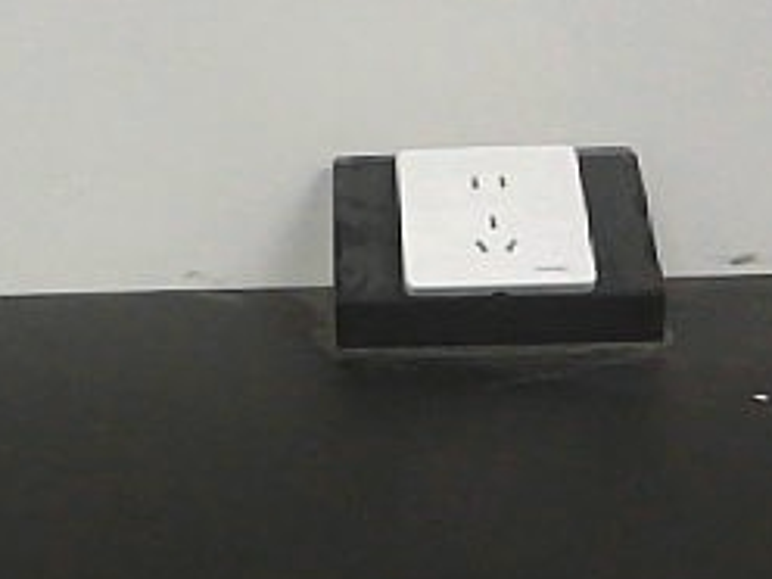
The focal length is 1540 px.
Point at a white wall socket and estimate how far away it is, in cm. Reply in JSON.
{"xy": [490, 216], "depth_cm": 68.8}
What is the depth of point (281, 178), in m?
0.774
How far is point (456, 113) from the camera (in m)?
0.751
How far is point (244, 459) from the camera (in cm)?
56.7
